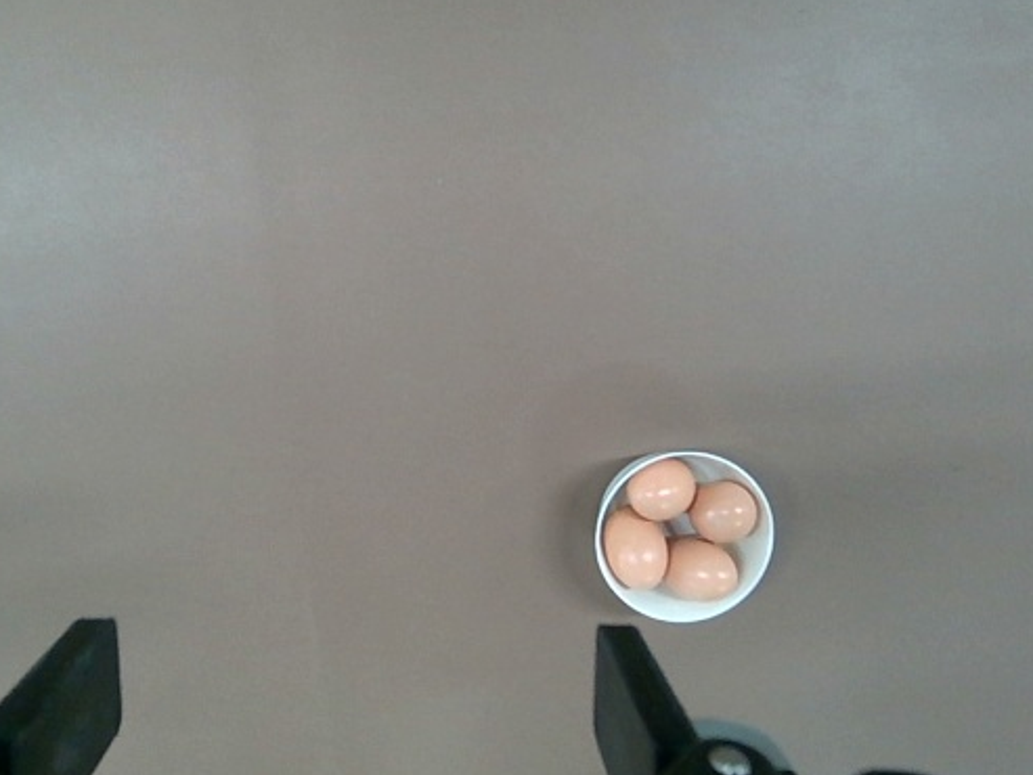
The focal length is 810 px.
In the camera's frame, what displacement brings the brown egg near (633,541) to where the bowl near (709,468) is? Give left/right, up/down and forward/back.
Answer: Right by 0.055 meters, up by 0.047 meters, forward by 0.014 meters
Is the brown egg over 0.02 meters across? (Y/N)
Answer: Y
